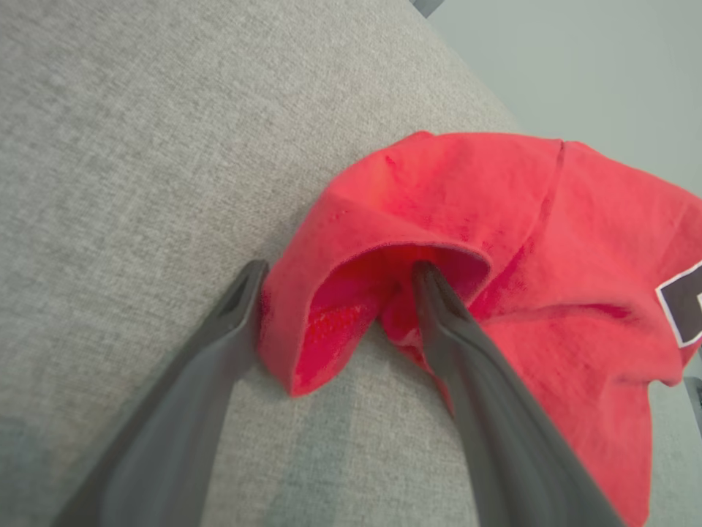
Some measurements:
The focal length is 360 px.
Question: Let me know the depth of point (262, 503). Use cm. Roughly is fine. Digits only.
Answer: 9

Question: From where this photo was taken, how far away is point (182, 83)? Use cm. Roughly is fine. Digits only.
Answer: 10

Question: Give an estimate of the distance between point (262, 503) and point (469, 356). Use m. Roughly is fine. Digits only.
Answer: 0.06

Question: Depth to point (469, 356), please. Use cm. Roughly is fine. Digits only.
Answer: 8

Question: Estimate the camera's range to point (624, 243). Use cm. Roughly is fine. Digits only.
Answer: 17

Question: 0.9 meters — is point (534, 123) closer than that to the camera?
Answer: Yes.

